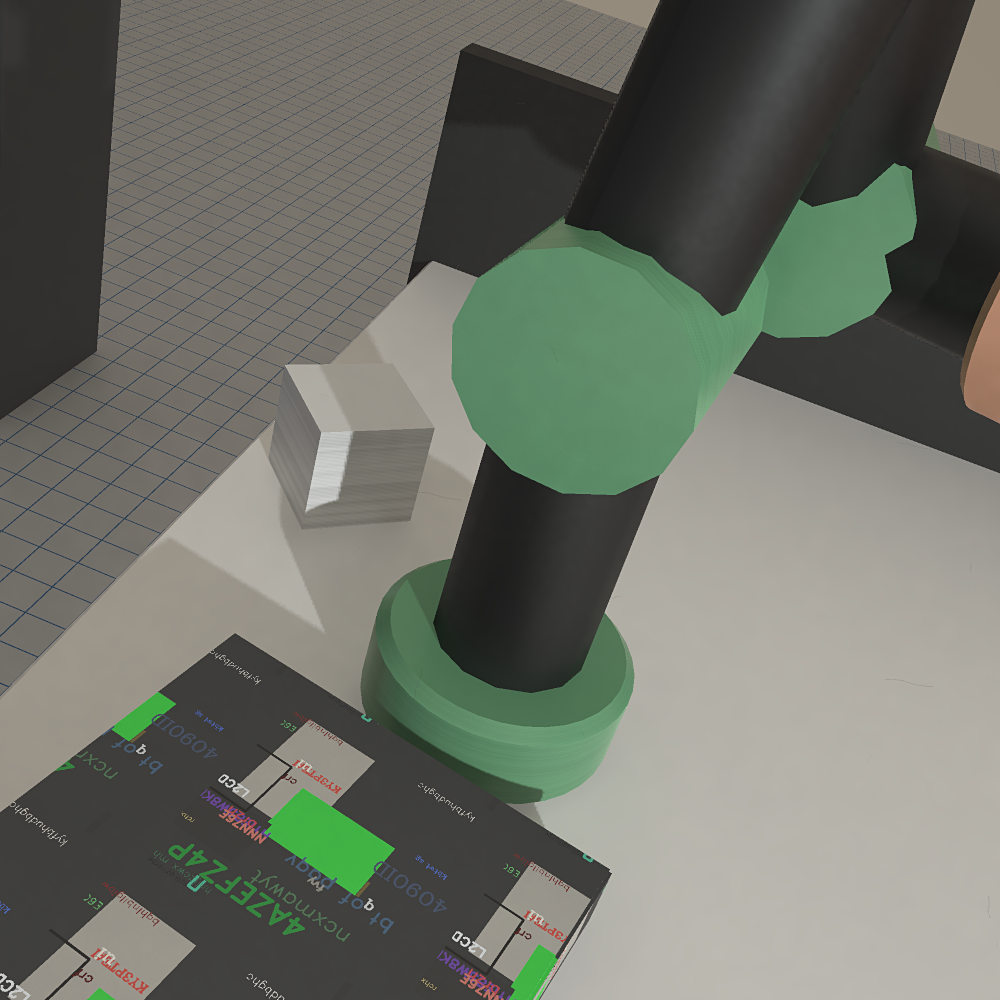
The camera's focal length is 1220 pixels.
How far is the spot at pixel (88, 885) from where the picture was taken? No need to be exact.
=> 12 inches.
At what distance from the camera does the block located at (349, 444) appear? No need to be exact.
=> The depth is 18 inches.
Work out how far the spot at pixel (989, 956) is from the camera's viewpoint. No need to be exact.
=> That's 15 inches.
